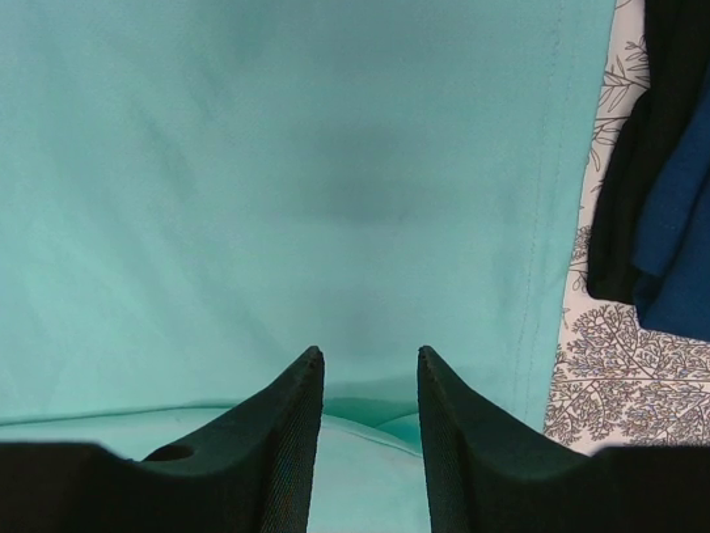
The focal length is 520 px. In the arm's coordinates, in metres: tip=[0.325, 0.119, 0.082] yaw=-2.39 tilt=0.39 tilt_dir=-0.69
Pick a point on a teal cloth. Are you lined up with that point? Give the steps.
Teal cloth: pixel (223, 173)
Where the gripper would land: (380, 257)
Gap right in the image ≈ -0.060 m
Gap up in the image ≈ 0.034 m
Image right, in the arm's axes = (cos(yaw), sin(yaw)) = (cos(-2.39), sin(-2.39)) = (-0.731, -0.683)
Image up, in the arm's axes = (-sin(yaw), cos(yaw)) = (0.683, -0.731)
Move = gap right × image right + gap up × image up = -0.060 × (-0.731, -0.683) + 0.034 × (0.683, -0.731) = (0.067, 0.016) m
Goal = tip + move = (0.325, 0.119) + (0.067, 0.016) = (0.392, 0.135) m
Distance to move = √(0.067² + 0.016²) = 0.069 m
Lined up (within 0.02 m)? 0.069 ≥ 0.02, so no
